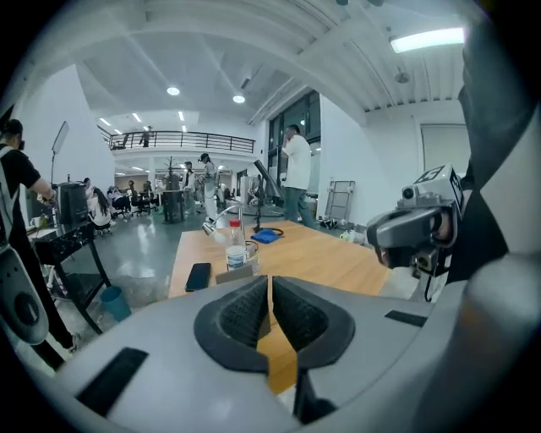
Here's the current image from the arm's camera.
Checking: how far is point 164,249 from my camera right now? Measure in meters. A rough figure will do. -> Approx. 1.6 m
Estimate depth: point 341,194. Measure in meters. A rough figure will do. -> Approx. 2.9 m
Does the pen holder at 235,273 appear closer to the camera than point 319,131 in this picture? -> Yep
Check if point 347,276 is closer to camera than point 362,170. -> Yep
